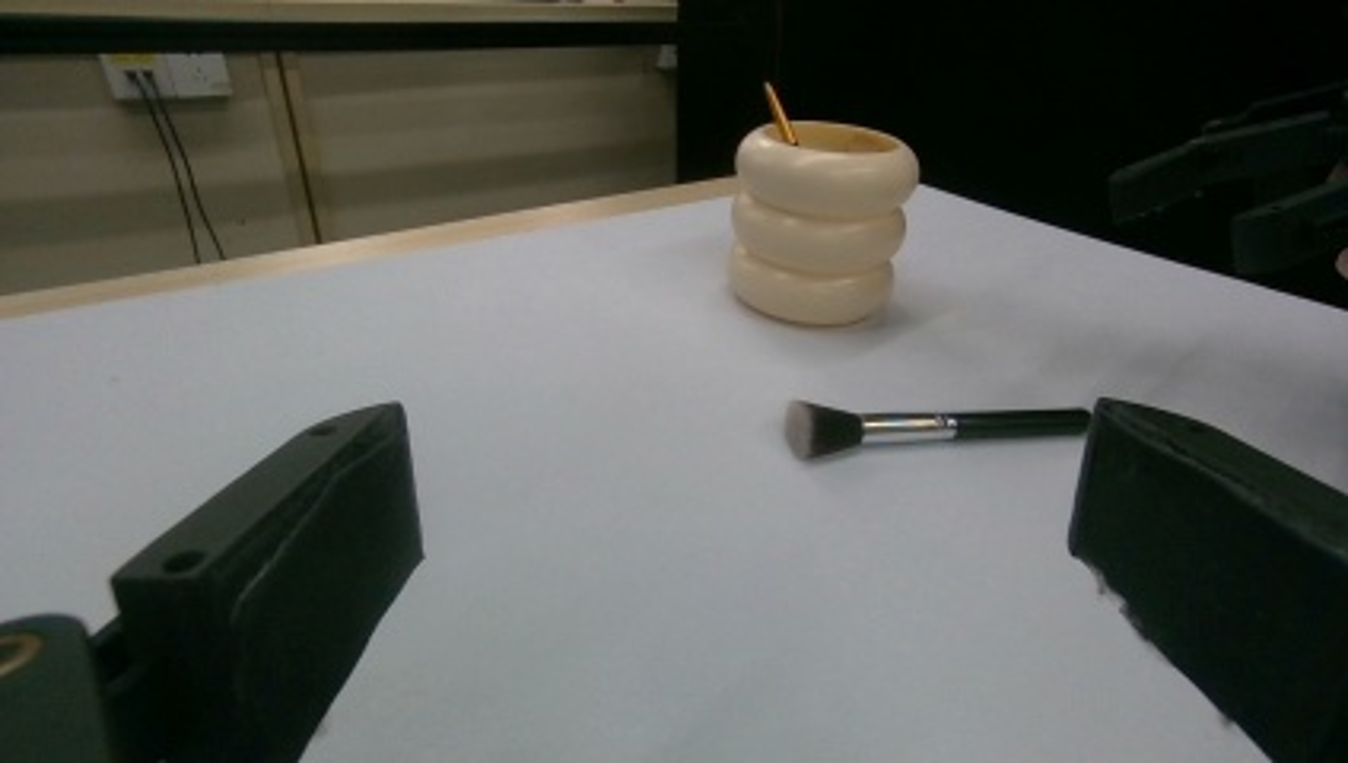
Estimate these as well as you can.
The holder located at (825, 224) is approximately 9.8 centimeters in width.
Of the holder located at (825, 224) and the brush located at (929, 427), the more distant from the viewpoint is the holder.
